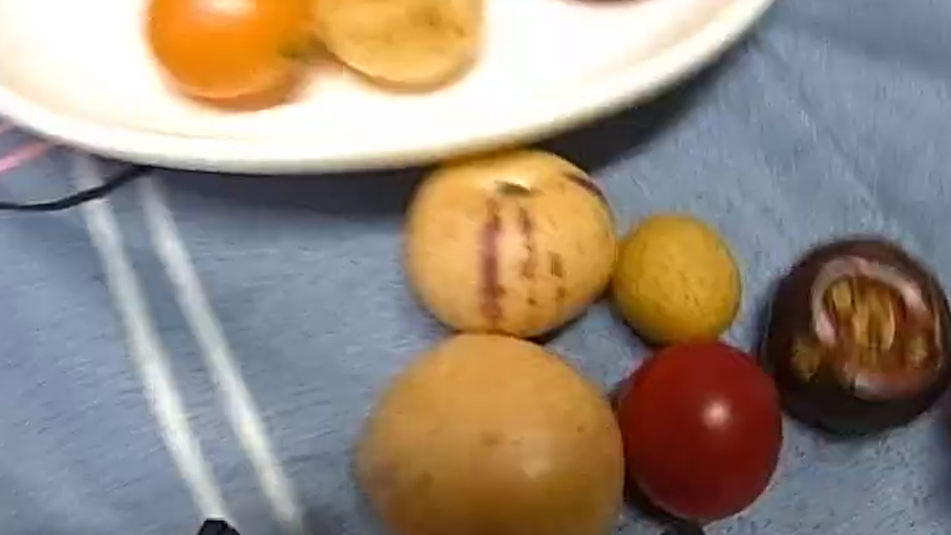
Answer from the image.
> check: width of the pale striped fruit near (507, 258) < 8 centimeters?
A) Yes B) No
A
> Estimate, in the real 3D scene, the distance from the tan fruit near (490, 460) to the red tomato near (699, 427).
A) 2 centimeters B) 4 centimeters
B
> Report the depth value at the small yellow fruit near (677, 275).
A) 4 centimeters B) 29 centimeters C) 15 centimeters D) 7 centimeters
C
> Not the pixel distance, the real one: how far is the pale striped fruit near (507, 258) from the small yellow fruit near (677, 275)?
A) 3 centimeters B) 2 centimeters
A
